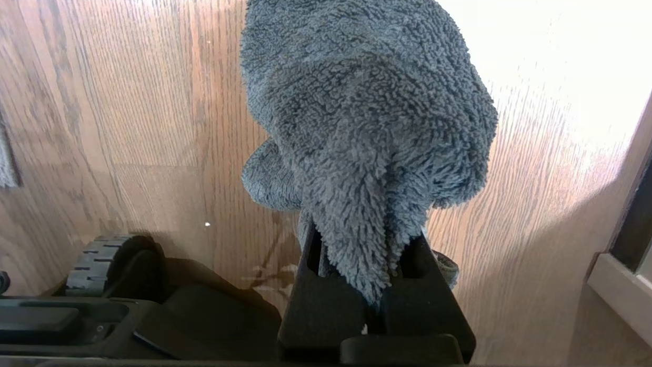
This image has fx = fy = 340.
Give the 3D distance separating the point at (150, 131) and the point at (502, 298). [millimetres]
617
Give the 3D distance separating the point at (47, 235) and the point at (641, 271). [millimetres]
906
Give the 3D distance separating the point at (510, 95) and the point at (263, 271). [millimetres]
450
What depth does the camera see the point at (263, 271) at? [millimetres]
561
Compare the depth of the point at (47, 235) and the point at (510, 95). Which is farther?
point at (47, 235)
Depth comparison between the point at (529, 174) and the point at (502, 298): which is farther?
point at (502, 298)
